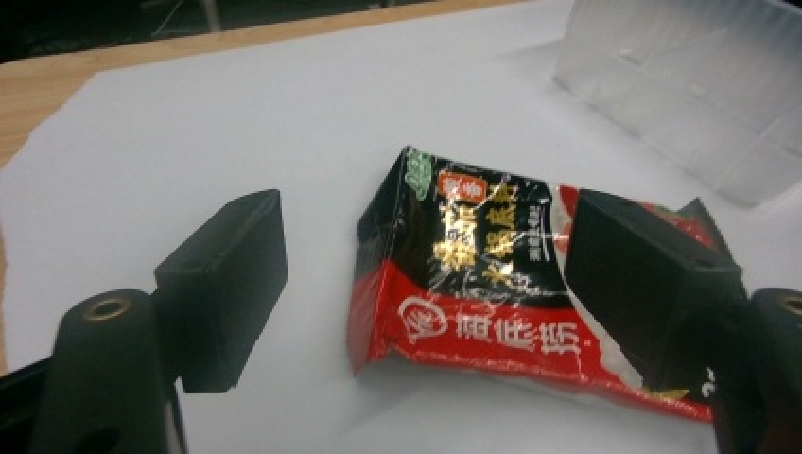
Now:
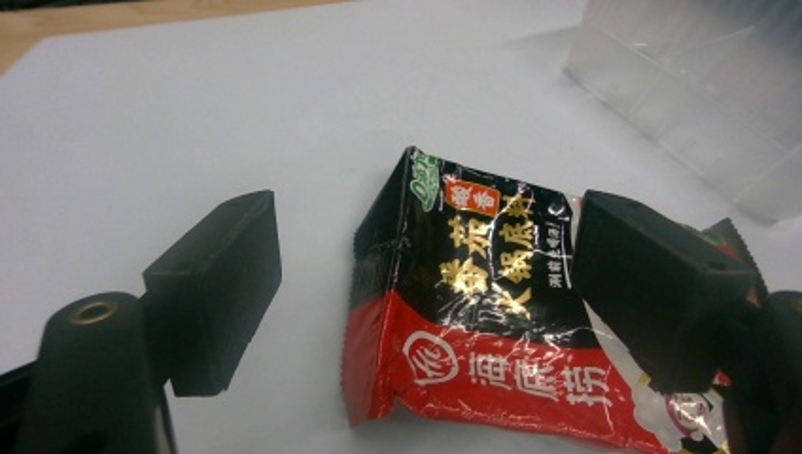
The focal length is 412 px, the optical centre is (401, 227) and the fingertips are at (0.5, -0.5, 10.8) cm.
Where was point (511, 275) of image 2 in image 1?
[496, 252]
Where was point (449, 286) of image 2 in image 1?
[440, 261]
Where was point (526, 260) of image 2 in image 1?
[509, 238]
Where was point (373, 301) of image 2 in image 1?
[372, 272]
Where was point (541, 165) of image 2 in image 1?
[530, 160]
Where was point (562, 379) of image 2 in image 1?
[539, 333]
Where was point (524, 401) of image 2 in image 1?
[504, 351]
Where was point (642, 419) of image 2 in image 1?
[607, 363]
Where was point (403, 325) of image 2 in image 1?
[397, 291]
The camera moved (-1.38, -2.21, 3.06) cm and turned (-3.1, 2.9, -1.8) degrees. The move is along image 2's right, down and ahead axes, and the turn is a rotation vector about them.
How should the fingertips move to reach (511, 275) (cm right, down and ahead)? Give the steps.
Match in image 1: (496, 252)
Lens distortion: small
With the camera's turn undone = (496, 252) rotated by (3.1, -2.9, 1.8) degrees = (474, 232)
Parallax in y = 232 - 275 = -43 px
Pixels from centre = 232 - 227 = 5 px
Depth = (focal length * move down - pixels from centre * move ahead) / parallax = (412 * (-2.21) - 5 * 3.06) / (-43) = (-910.52 - 15.3) / (-43) = -925.82 / (-43) = 21.5 cm
Right of the camera = (x - centre x) * depth / focal length = (511 - 401) * 21.5 / 412 = 5.7 cm
Down from the camera = (y - centre y) * depth / focal length = (275 - 227) * 21.5 / 412 = 2.5 cm
Offset = (right, down, depth) - fingertips = (5.7, 2.5, 21.5) - (0.5, -0.5, 10.8) = (5.2, 3.0, 10.7) cm
Between the fingers? no
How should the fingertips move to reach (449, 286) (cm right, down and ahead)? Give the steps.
Match in image 1: (440, 261)
Lens distortion: small
With the camera's turn undone = (440, 261) rotated by (3.1, -2.9, 1.8) degrees = (418, 239)
Parallax in y = 239 - 286 = -47 px
Pixels from centre = 239 - 227 = 12 px
Depth = (focal length * move down - pixels from centre * move ahead) / parallax = (412 * (-2.21) - 12 * 3.06) / (-47) = (-910.52 - 36.72) / (-47) = -947.24 / (-47) = 20.2 cm
Right of the camera = (x - centre x) * depth / focal length = (449 - 401) * 20.2 / 412 = 2.4 cm
Down from the camera = (y - centre y) * depth / focal length = (286 - 227) * 20.2 / 412 = 2.9 cm
Offset = (right, down, depth) - fingertips = (2.4, 2.9, 20.2) - (0.5, -0.5, 10.8) = (1.9, 3.4, 9.4) cm
Between the fingers? no
